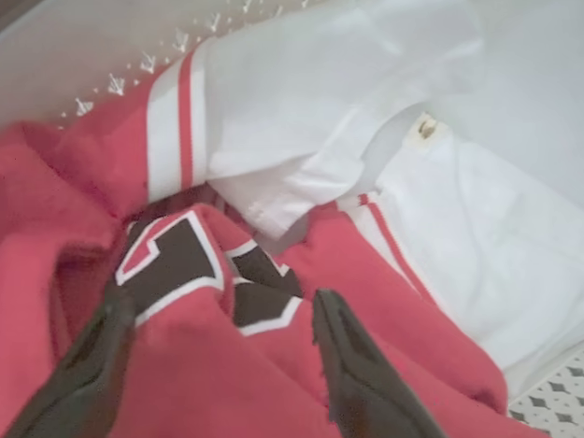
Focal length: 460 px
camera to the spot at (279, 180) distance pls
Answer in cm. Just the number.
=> 15.2
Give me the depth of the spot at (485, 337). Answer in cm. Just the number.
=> 19.2
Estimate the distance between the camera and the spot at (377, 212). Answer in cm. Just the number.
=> 18.3
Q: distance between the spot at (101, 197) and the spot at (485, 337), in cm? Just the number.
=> 15.8
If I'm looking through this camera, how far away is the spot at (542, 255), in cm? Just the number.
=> 21.0
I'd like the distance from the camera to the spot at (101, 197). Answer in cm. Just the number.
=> 13.0
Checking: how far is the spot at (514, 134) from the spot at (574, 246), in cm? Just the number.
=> 5.7
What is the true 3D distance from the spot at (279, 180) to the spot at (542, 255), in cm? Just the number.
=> 13.0
